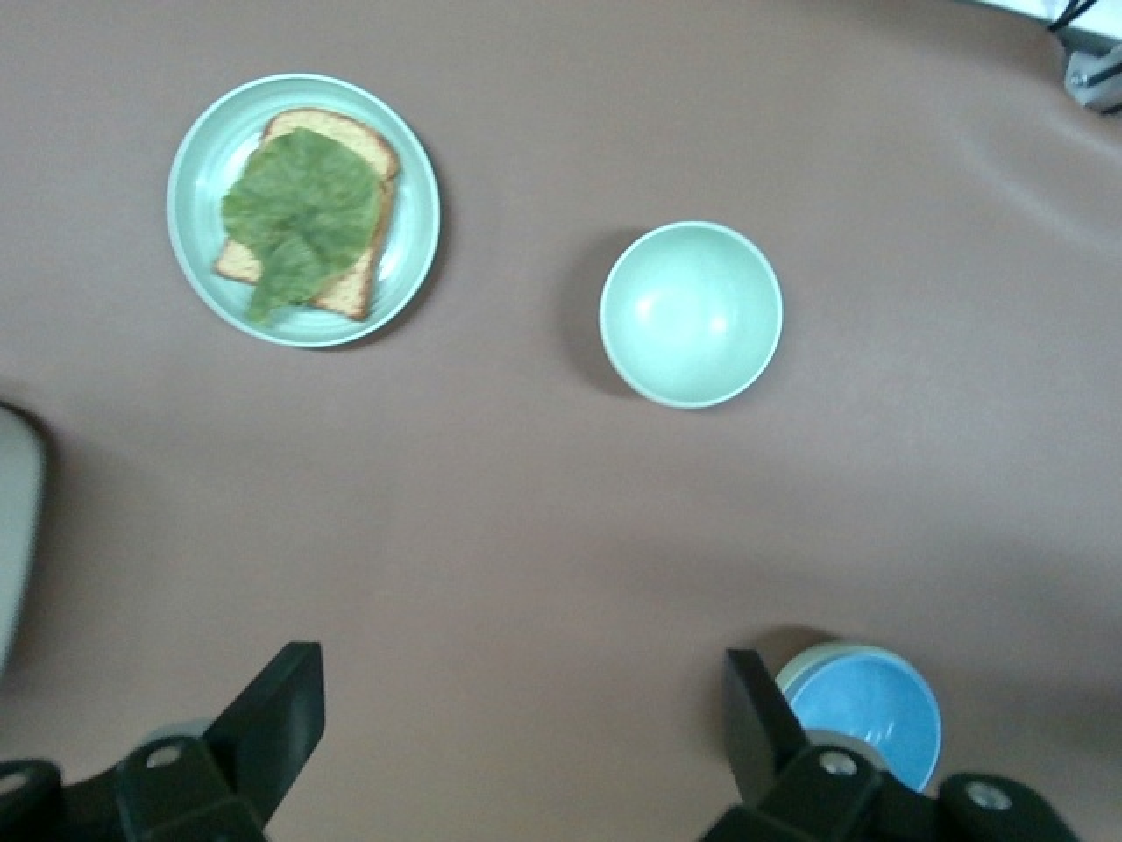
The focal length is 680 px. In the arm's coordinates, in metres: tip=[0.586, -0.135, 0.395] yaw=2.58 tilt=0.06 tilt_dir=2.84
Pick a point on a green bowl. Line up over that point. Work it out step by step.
Green bowl: pixel (691, 302)
Where the gripper would land: (528, 469)
Offset right in the image ~ 0.131 m
Offset up in the image ~ 0.133 m
Image right, in the arm's axes = (cos(yaw), sin(yaw)) = (cos(2.58), sin(2.58)) = (-0.846, 0.533)
Image up, in the arm's axes = (-sin(yaw), cos(yaw)) = (-0.533, -0.846)
Move = offset right * image right + offset up * image up = 0.131 * (-0.846, 0.533) + 0.133 * (-0.533, -0.846) = (-0.182, -0.043) m
New position = tip + move = (0.586, -0.135) + (-0.182, -0.043) = (0.404, -0.178) m
Distance to move = sqrt((-0.182)**2 + (-0.043)**2) = 0.187 m
Lined up before the move (within 0.02 m)? 0.187 >= 0.02, so no
